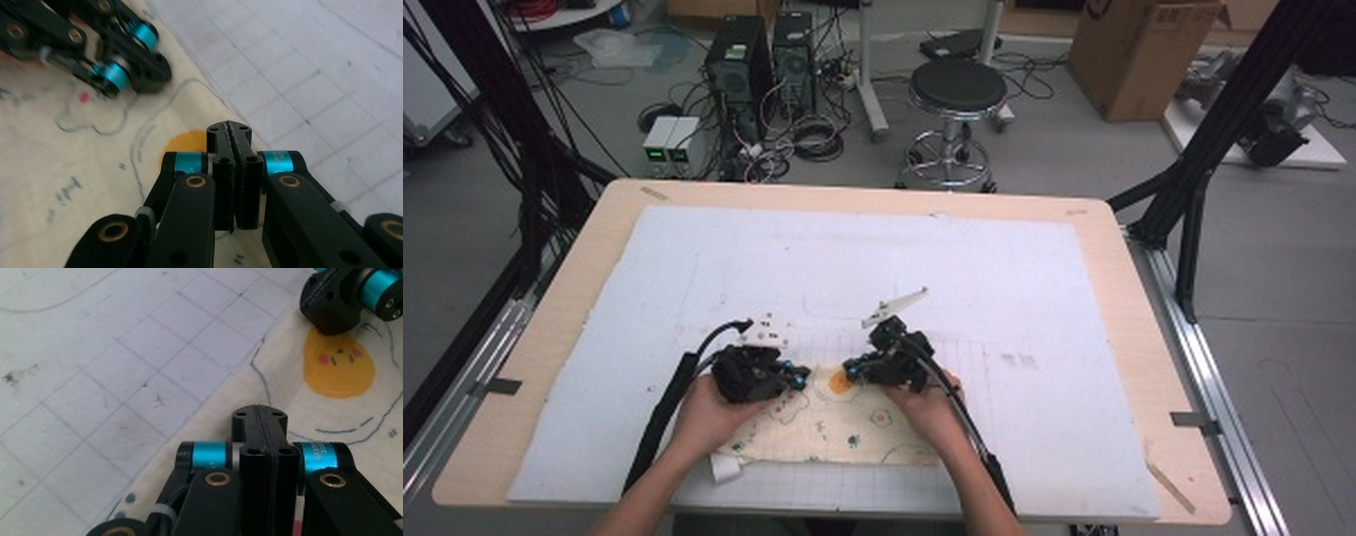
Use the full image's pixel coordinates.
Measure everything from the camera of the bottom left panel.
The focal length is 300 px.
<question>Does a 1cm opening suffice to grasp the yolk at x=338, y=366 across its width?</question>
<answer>Nope.</answer>
